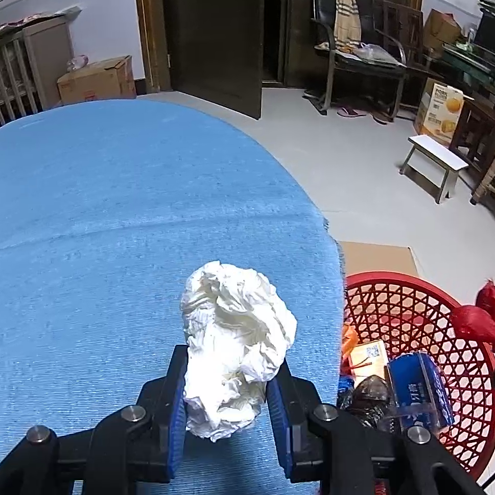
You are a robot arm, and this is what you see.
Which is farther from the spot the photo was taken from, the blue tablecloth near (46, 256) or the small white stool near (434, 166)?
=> small white stool
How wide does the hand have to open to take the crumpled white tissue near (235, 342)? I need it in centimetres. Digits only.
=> 3.6
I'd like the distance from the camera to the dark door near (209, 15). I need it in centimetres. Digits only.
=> 149.8
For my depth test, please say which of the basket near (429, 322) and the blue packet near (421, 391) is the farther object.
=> basket
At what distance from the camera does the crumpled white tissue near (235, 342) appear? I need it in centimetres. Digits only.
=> 10.7
